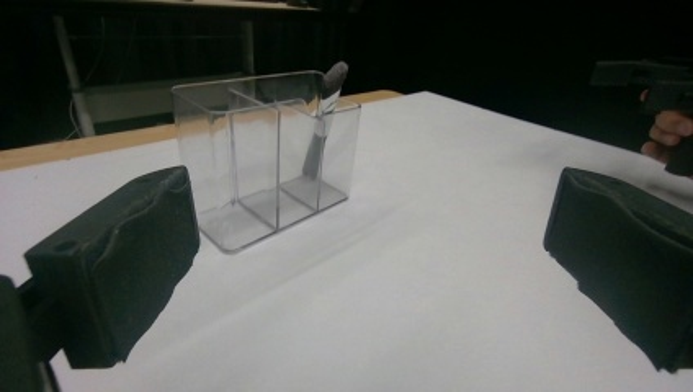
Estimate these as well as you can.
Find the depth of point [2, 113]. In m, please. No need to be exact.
Looks like 1.55 m.
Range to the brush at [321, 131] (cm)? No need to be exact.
26 cm, roughly.
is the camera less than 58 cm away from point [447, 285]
Yes
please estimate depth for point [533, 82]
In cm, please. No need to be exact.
About 94 cm from the camera.
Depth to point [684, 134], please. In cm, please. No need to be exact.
Roughly 36 cm from the viewpoint.
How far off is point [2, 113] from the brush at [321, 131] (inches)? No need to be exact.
~79 in
